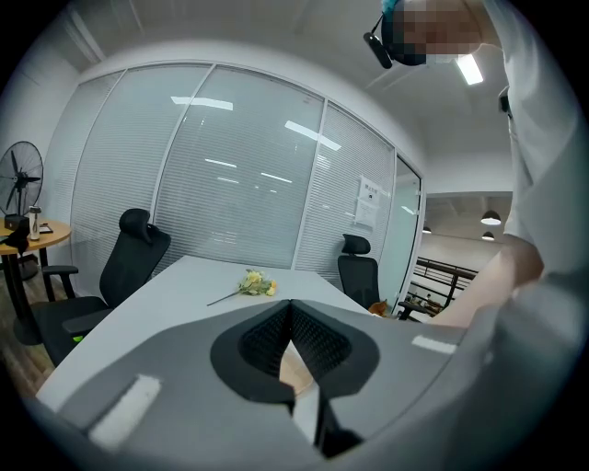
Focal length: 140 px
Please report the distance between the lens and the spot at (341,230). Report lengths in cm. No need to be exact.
126 centimetres
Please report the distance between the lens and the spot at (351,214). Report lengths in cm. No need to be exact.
128 centimetres
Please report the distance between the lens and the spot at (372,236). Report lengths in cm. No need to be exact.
143 centimetres
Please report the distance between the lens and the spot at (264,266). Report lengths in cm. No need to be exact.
104 centimetres
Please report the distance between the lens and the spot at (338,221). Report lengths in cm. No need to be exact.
123 centimetres
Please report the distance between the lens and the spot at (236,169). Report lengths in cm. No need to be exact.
89 centimetres
